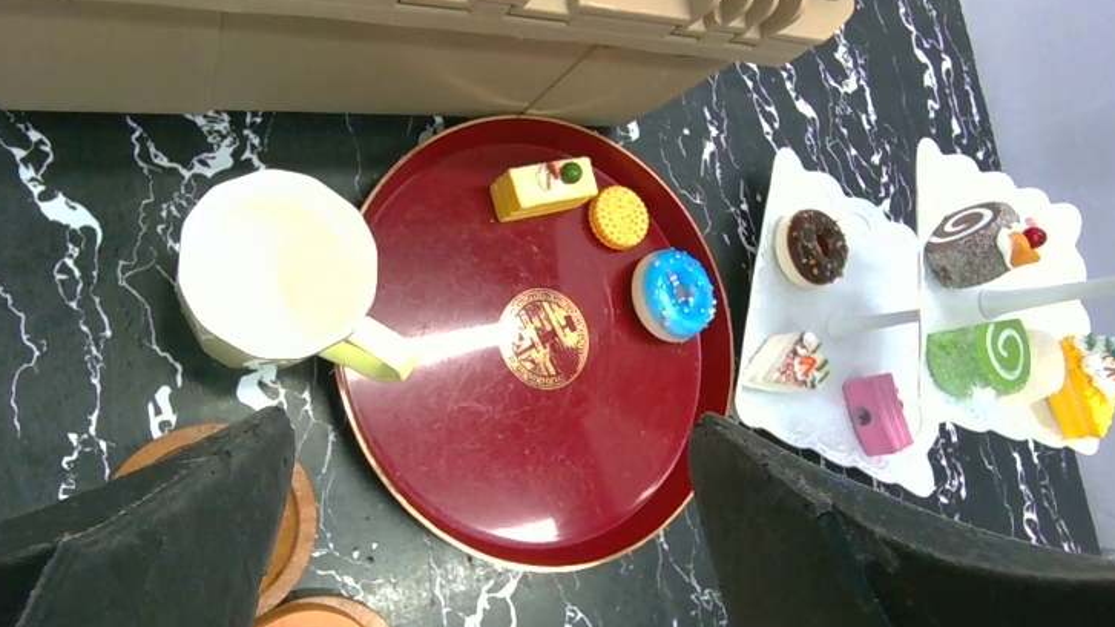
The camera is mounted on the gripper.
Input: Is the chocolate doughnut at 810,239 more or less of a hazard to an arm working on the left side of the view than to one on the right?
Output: Less.
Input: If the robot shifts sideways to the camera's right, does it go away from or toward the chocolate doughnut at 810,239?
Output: Toward.
